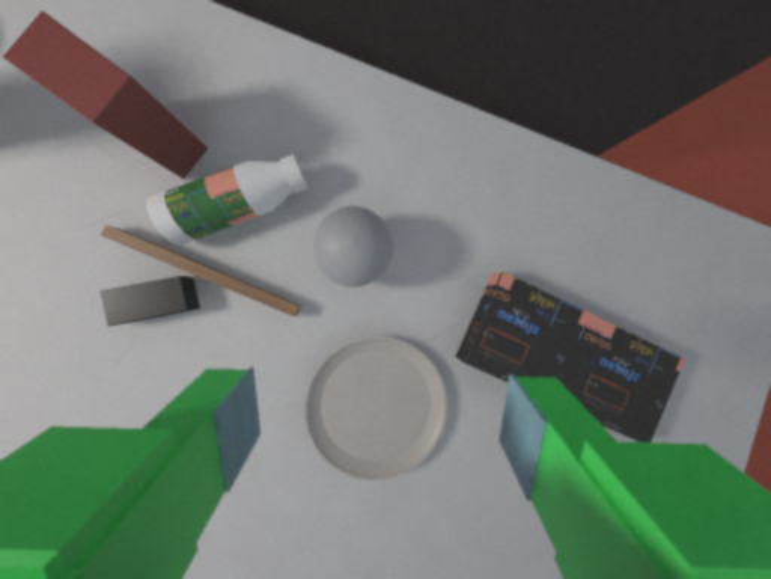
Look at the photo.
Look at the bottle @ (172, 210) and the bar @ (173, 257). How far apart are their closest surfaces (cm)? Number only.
1
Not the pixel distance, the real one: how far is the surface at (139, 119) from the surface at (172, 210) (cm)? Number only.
6
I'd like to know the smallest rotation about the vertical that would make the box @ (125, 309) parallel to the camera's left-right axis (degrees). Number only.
12
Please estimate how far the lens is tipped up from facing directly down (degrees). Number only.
5
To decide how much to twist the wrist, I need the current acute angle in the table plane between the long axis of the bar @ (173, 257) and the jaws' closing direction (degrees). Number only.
22
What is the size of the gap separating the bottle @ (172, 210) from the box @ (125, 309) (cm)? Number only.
3
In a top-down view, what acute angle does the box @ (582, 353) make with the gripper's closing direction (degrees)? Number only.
23
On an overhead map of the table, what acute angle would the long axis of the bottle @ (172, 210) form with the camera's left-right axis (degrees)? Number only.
22
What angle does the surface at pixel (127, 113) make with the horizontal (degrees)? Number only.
90
